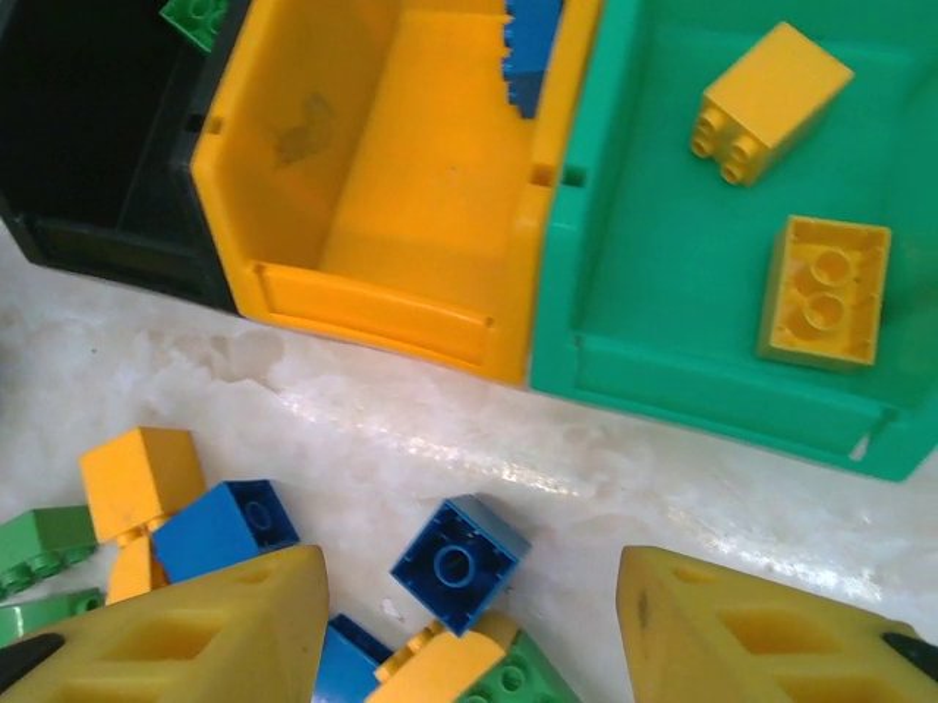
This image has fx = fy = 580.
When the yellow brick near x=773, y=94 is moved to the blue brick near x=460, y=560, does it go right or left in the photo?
left
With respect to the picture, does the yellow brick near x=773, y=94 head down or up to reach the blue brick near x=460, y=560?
down
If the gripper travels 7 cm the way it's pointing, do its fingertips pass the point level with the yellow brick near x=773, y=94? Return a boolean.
False
